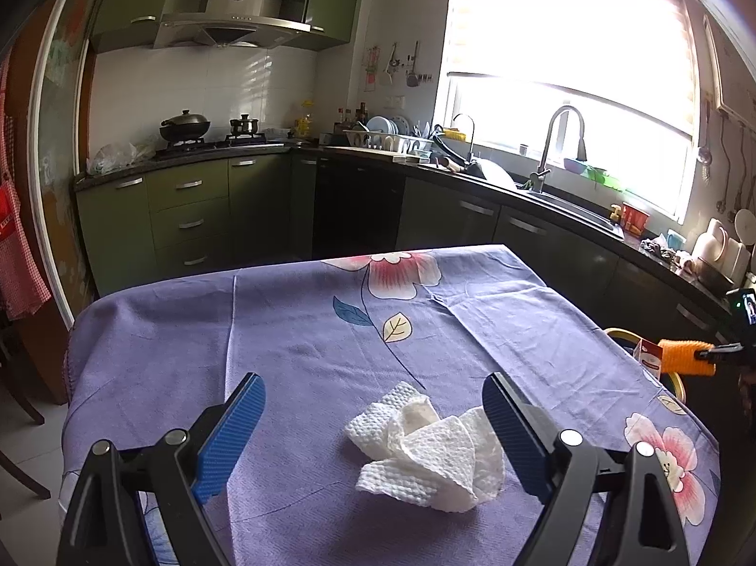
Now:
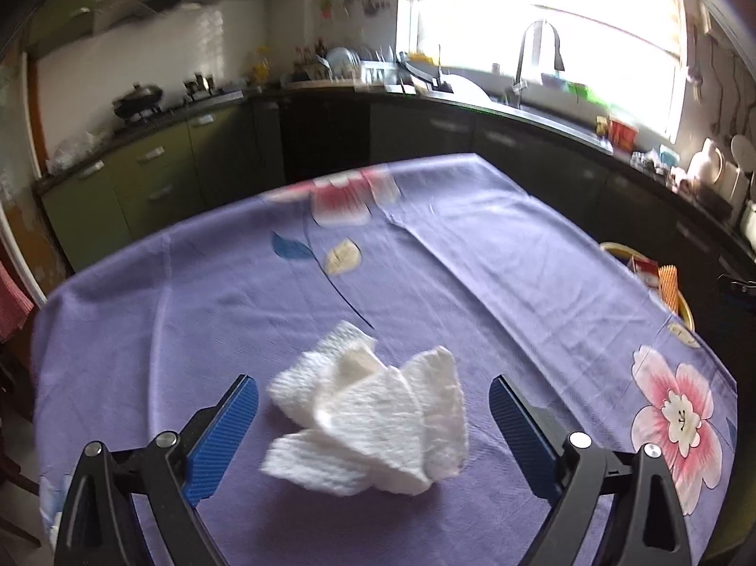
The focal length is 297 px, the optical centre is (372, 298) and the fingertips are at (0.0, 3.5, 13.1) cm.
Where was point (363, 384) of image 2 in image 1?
[430, 427]
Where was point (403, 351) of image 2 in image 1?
[449, 409]
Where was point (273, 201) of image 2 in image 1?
[336, 267]
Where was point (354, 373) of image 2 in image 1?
[415, 421]
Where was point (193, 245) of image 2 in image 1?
[261, 293]
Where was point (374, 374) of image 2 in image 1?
[439, 421]
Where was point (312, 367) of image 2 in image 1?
[380, 414]
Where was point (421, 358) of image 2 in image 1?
[473, 411]
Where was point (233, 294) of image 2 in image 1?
[303, 345]
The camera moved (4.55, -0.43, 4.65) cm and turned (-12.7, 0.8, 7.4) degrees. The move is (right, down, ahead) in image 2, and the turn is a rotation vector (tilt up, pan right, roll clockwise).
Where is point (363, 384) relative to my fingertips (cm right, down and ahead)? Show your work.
In image 1: (430, 427)
Lens distortion: too large to triangulate
Depth ~ 13.1 cm
Right of the camera = (x - centre x) * depth / focal length = (363 - 372) * 13.1 / 297 = -0.4 cm
Down from the camera = (y - centre y) * depth / focal length = (384 - 298) * 13.1 / 297 = 3.8 cm
Offset = (right, down, depth) - fingertips = (-0.4, 3.8, 13.1) - (0.0, 3.5, 13.1) = (-0.4, 0.3, 0.0) cm
Between the fingers? yes
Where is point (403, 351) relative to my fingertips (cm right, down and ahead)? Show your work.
In image 1: (449, 409)
Lens distortion: too large to triangulate
Depth ~ 18.5 cm
Right of the camera = (x - centre x) * depth / focal length = (403 - 372) * 18.5 / 297 = 1.9 cm
Down from the camera = (y - centre y) * depth / focal length = (351 - 298) * 18.5 / 297 = 3.3 cm
Offset = (right, down, depth) - fingertips = (1.9, 3.3, 18.5) - (0.0, 3.5, 13.1) = (1.9, -0.2, 5.4) cm
Between the fingers? no
